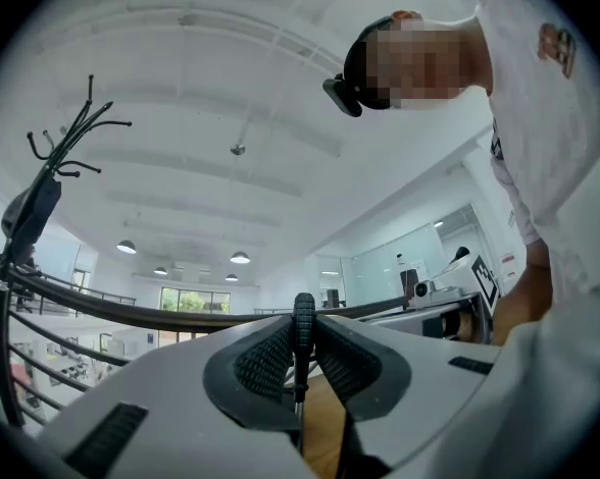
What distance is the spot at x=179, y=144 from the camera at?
95.1 inches, roughly.

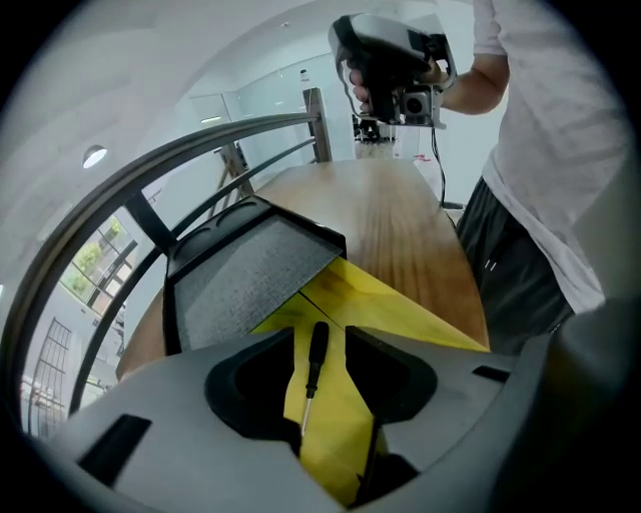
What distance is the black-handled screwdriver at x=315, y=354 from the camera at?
5.0 inches, roughly.

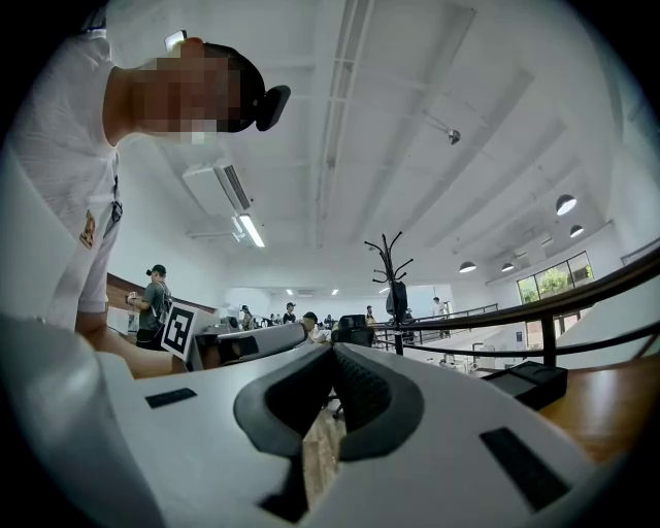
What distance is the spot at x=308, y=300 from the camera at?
221.2 inches, roughly.

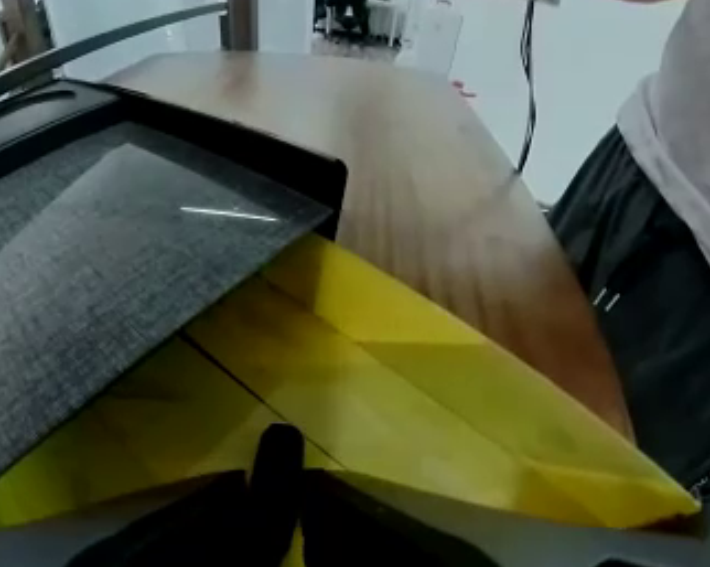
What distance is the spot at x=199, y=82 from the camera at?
15.5 inches, roughly.

